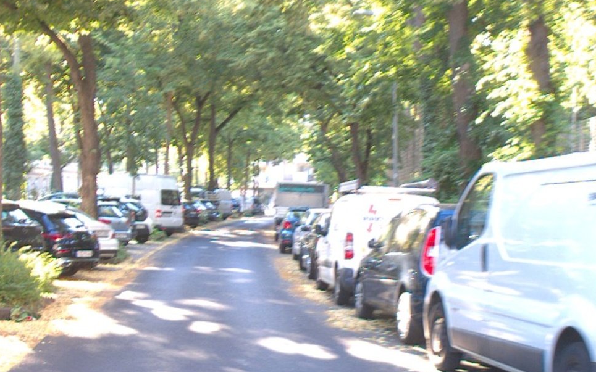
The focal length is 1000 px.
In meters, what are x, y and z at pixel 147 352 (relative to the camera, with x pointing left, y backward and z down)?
(1.63, -10.87, 1.74)

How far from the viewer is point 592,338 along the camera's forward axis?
259 inches

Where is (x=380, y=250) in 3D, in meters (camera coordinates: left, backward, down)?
(-1.13, -13.54, 0.84)

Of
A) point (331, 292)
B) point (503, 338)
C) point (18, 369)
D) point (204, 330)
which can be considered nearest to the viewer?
point (503, 338)

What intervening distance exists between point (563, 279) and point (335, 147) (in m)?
49.0

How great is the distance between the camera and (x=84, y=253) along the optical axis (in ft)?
65.6

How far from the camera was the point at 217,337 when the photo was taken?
40.2 ft

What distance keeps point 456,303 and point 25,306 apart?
658cm

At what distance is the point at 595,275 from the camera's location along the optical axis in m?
6.59

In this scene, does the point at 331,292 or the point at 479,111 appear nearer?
the point at 331,292

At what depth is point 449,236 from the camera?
9.33 metres

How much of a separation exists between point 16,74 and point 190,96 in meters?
16.0

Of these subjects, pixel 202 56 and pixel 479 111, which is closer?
pixel 479 111

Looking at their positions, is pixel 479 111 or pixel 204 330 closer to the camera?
pixel 204 330

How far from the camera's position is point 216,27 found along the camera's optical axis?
4606cm

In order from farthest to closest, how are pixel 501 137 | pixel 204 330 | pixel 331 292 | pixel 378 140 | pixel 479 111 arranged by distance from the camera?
pixel 378 140 > pixel 479 111 > pixel 501 137 > pixel 331 292 > pixel 204 330

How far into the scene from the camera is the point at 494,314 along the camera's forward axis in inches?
330

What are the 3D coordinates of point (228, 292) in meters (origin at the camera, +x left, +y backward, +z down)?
(1.31, -18.61, 1.90)

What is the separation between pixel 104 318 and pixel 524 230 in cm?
810

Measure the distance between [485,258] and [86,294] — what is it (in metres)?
11.2

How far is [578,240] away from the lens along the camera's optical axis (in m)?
6.96

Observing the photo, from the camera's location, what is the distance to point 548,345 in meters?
7.30

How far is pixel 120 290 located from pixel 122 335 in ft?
21.9
